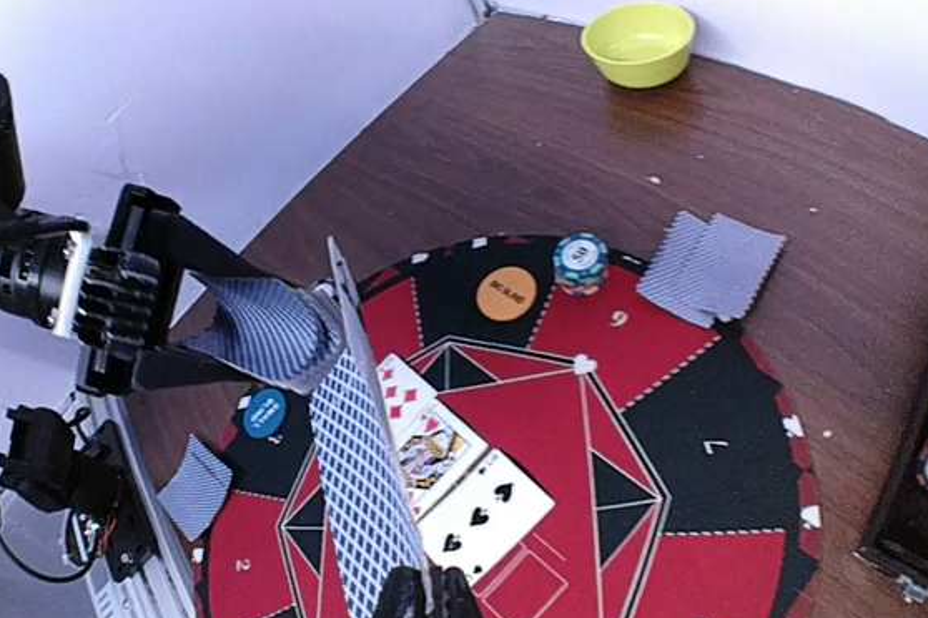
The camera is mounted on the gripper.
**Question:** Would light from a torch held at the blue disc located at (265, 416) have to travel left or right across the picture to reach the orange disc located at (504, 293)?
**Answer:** right

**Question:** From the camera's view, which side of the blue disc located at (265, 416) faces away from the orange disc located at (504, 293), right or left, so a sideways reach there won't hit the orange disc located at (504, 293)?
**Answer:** left

